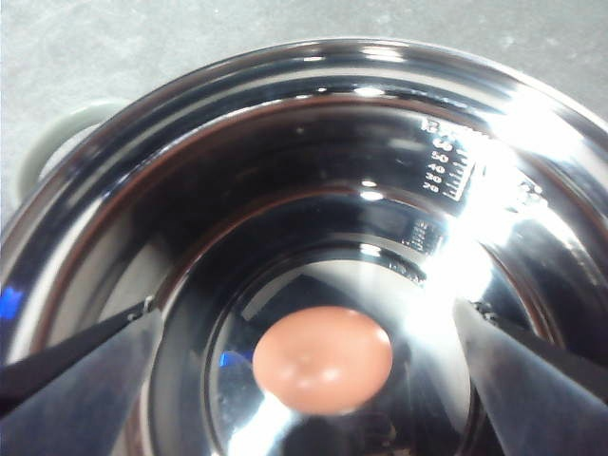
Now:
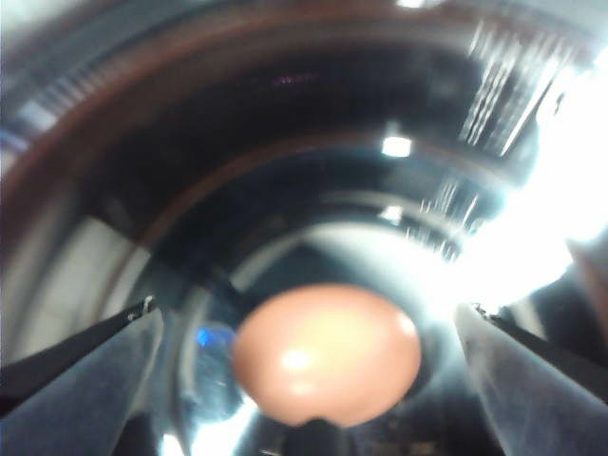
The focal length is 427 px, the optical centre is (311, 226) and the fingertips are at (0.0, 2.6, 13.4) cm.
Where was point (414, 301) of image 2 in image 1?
[391, 319]
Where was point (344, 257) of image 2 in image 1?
[336, 284]
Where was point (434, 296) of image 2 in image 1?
[406, 315]
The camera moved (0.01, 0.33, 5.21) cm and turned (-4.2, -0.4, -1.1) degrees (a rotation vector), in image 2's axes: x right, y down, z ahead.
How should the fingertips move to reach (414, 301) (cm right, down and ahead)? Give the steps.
Same point in image 1: (391, 319)
Lens distortion: small
With the camera's turn undone = (391, 319) rotated by (4.2, 0.4, 1.1) degrees = (392, 288)
Parallax in x = 392 - 414 = -22 px
Pixels from centre = 392 - 311 = 81 px
Depth = (focal length · move right - pixels from centre · move ahead) / parallax = (427 · 0.01 - 81 · 5.21) / (-22) = (4.27 - 422.01) / (-22) = -417.74 / (-22) = 19.0 cm
Right of the camera = (x - centre x) · depth / focal length = (414 - 311) · 19.0 / 427 = 4.6 cm
Down from the camera = (y - centre y) · depth / focal length = (301 - 226) · 19.0 / 427 = 3.3 cm
From the fingertips = (right, down, depth) - fingertips = (4.6, 3.3, 19.0) - (0.0, 2.6, 13.4) = (4.6, 0.7, 5.6) cm
Between the fingers? no
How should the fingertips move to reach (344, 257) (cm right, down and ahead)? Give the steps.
Same point in image 1: (336, 284)
Lens distortion: small
With the camera's turn undone = (336, 284) rotated by (4.2, 0.4, 1.1) degrees = (338, 253)
Parallax in x = 338 - 344 = -6 px, too small to triangulate
Depth by eye ≈ 20.2 cm
Right of the camera = (x - centre x) · depth / focal length = (344 - 311) · 20.2 / 427 = 1.6 cm
Down from the camera = (y - centre y) · depth / focal length = (257 - 226) · 20.2 / 427 = 1.5 cm
From the fingertips = (right, down, depth) - fingertips = (1.6, 1.5, 20.2) - (0.0, 2.6, 13.4) = (1.6, -1.1, 6.8) cm
Between the fingers? no
